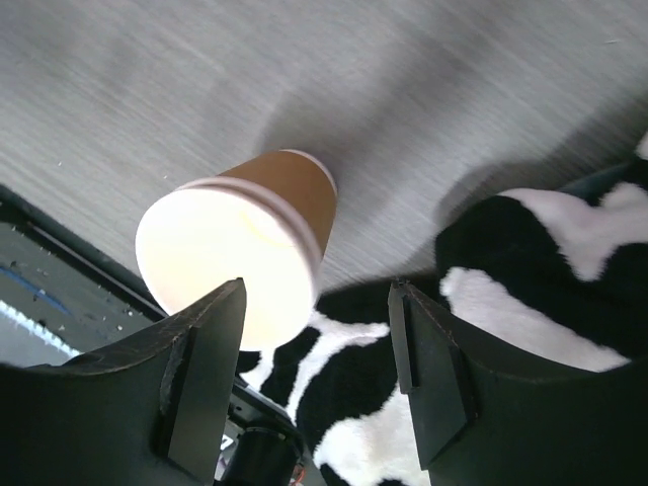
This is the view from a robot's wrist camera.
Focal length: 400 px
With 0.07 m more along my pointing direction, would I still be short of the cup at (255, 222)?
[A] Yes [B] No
[B] No

